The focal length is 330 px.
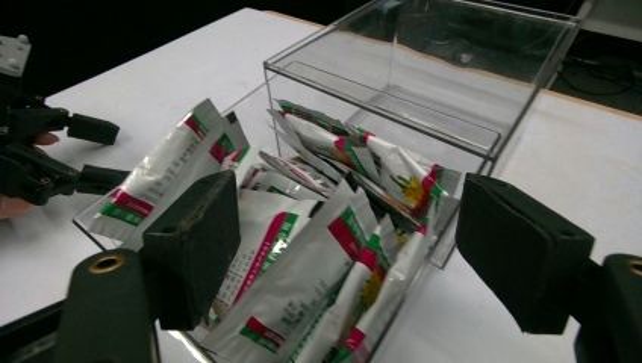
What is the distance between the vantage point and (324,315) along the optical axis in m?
0.123

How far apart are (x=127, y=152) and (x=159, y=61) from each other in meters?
0.188

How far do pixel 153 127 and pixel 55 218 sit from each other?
12.9cm

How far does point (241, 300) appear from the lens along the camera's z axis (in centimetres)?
11.5

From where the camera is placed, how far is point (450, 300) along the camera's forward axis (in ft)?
0.721

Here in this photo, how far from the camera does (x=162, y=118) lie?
37.0 cm

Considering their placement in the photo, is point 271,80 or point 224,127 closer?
point 224,127

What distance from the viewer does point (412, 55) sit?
351 millimetres

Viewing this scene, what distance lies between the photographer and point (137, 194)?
161mm

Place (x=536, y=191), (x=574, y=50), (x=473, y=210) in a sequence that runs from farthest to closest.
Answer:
(x=574, y=50), (x=536, y=191), (x=473, y=210)

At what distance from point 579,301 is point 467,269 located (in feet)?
0.584

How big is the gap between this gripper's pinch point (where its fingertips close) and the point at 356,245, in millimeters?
38

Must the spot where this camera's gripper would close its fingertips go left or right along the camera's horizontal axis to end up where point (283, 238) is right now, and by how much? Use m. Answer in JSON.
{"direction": "left", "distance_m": 0.025}

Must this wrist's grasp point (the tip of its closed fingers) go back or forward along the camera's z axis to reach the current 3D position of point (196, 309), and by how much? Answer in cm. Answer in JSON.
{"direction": "back", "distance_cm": 4.1}

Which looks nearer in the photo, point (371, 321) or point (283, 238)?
point (371, 321)

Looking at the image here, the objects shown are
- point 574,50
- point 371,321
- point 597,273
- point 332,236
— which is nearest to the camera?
point 597,273

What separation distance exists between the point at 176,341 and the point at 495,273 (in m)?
0.201

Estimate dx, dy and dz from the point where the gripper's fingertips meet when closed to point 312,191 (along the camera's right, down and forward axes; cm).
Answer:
(-1.3, -0.1, 6.2)

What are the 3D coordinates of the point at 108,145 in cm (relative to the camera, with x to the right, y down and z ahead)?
(-22.2, -3.7, 34.2)

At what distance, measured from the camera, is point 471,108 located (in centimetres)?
35.1

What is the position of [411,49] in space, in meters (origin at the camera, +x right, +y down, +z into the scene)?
(0.096, -0.140, 0.348)

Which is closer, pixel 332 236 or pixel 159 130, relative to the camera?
pixel 332 236

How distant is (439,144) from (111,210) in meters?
0.166

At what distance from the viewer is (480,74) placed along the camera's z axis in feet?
1.045

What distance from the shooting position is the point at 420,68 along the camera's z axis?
1.170 ft

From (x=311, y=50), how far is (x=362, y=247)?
0.163 m

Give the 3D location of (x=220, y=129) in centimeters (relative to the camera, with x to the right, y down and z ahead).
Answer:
(-5.1, -2.7, 16.9)
